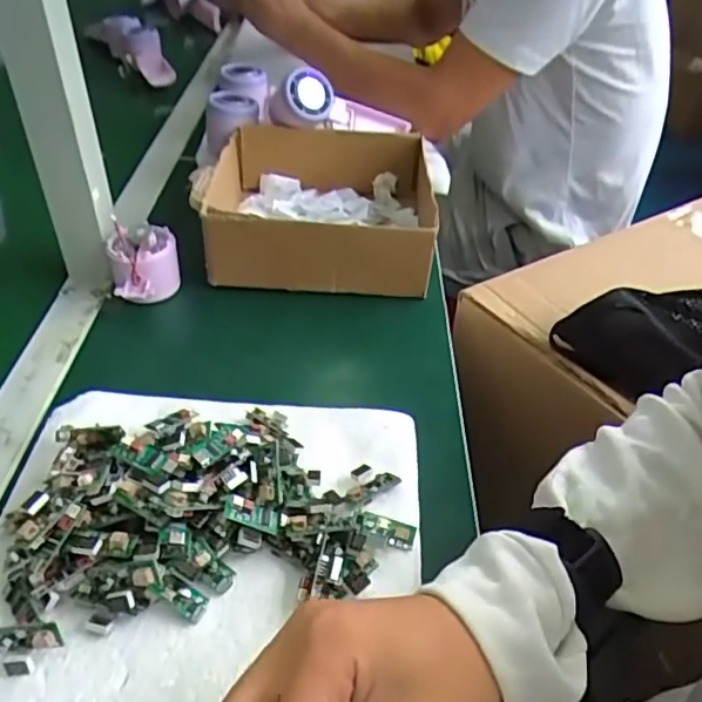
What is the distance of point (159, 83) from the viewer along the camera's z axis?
89.6 centimetres

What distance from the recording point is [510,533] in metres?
0.308

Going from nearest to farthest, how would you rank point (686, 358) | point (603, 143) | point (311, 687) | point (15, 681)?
point (311, 687), point (15, 681), point (686, 358), point (603, 143)

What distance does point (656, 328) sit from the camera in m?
0.501

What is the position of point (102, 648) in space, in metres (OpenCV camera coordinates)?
(-0.125, 0.150, 0.329)

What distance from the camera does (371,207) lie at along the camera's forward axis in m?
0.660

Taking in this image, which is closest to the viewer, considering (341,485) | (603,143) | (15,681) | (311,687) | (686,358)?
(311,687)

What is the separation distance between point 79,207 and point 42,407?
175 mm

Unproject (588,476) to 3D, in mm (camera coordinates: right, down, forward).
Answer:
(123, 65, 338)

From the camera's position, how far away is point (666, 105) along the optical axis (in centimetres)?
87.7

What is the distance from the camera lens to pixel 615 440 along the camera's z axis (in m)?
0.358

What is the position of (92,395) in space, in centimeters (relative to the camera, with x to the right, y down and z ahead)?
(-18.0, 3.1, 45.6)

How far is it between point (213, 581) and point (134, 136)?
0.831 metres

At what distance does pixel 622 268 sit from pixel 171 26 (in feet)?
3.045

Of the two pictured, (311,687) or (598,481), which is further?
(598,481)

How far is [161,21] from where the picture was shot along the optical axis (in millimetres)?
1190

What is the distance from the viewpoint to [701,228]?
70.5cm

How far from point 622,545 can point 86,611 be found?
0.894 ft

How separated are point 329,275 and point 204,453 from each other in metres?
0.213

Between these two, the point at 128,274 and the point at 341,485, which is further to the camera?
the point at 128,274

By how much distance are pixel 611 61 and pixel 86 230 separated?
2.103ft

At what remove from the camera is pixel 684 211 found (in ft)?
2.367

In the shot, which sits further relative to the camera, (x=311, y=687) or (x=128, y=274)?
(x=128, y=274)
